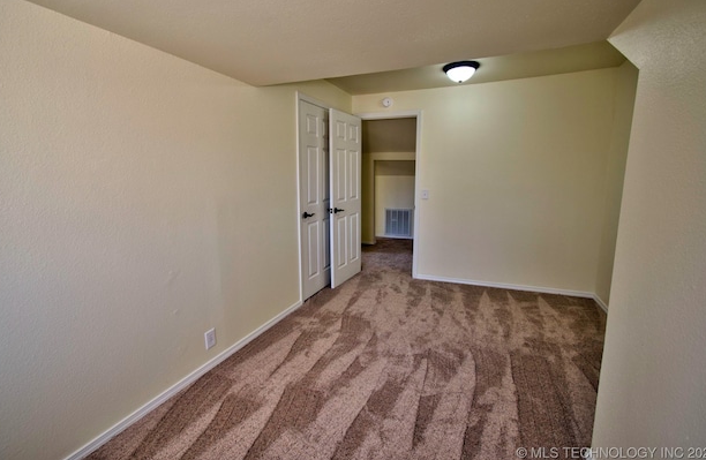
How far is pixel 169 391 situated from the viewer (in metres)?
1.94

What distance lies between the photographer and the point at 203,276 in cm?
214

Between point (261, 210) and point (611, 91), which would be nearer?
point (261, 210)

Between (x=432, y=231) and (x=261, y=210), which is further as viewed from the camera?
(x=432, y=231)

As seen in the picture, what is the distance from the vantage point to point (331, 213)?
11.8 ft

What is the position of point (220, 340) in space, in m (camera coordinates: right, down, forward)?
(-0.93, 0.78, 2.32)

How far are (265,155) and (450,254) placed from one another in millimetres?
2437

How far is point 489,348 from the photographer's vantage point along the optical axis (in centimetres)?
248

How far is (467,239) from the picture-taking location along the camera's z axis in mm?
3840

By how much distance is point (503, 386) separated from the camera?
6.70 ft

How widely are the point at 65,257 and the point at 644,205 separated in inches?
90.0

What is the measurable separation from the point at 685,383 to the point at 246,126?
2.55 metres

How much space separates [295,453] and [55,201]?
60.9 inches

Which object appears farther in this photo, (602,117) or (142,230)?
(602,117)

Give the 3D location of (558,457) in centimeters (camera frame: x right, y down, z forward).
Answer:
(96, 106, 155)

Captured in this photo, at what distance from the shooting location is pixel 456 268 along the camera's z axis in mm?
3946

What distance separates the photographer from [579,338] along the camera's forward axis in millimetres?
2620

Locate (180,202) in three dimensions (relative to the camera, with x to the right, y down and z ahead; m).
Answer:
(-1.02, -0.17, 1.94)

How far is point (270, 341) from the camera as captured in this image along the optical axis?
2584mm

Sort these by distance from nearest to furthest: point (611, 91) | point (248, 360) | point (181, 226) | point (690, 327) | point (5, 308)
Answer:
point (690, 327)
point (5, 308)
point (181, 226)
point (248, 360)
point (611, 91)

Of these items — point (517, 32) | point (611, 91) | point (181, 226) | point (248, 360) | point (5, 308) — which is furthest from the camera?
point (611, 91)

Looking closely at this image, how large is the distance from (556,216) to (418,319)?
1891 mm

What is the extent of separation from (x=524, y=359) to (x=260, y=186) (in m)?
2.34
